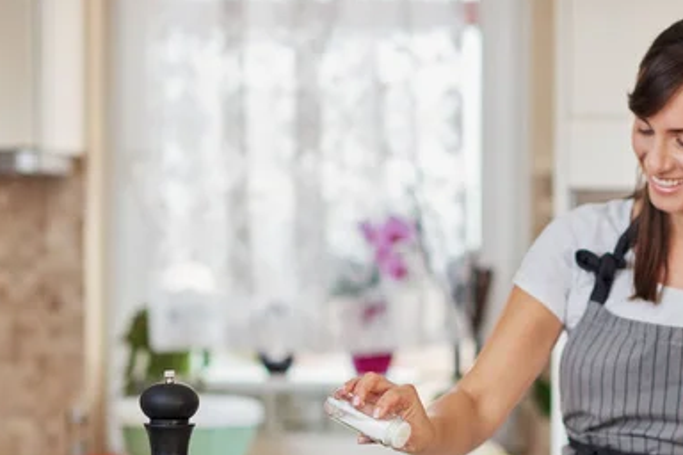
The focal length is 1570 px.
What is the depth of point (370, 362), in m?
4.137
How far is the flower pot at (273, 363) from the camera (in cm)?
425.4
